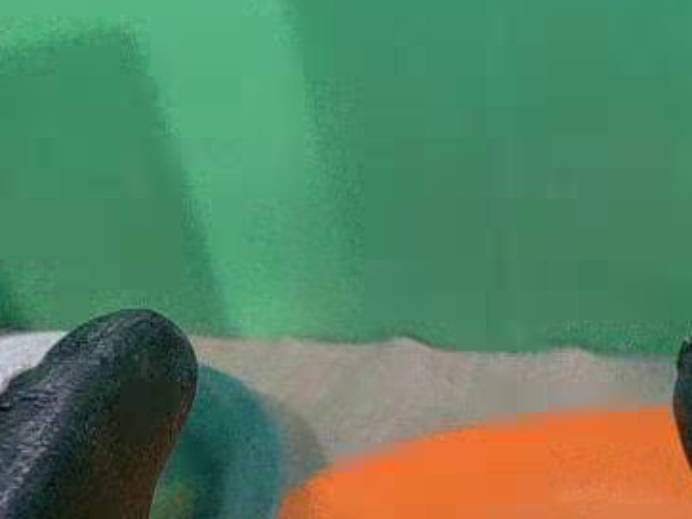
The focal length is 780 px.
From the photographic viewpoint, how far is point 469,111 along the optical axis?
31.7 centimetres

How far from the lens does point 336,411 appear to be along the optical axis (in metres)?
0.35

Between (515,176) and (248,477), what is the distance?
16.0cm

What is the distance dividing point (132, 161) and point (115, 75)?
0.04 metres

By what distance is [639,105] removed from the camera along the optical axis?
0.949 ft

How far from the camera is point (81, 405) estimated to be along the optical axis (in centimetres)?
7.3

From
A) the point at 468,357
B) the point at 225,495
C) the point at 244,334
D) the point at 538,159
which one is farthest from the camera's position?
the point at 244,334

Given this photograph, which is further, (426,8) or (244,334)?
(244,334)

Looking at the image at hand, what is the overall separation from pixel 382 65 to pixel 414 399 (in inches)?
5.71

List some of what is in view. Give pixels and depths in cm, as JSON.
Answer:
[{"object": "teal plate", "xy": [222, 472], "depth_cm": 28.6}]

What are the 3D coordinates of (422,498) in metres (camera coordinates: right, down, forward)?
(0.027, 0.085, 0.274)

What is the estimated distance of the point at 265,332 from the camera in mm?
417

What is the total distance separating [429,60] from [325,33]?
0.154ft

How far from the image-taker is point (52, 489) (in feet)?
0.21

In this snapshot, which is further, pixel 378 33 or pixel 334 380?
pixel 334 380

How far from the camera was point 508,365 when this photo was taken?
13.92 inches

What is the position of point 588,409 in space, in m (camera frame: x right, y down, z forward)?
(0.100, 0.062, 0.316)

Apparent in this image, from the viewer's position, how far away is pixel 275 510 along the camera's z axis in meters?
0.26
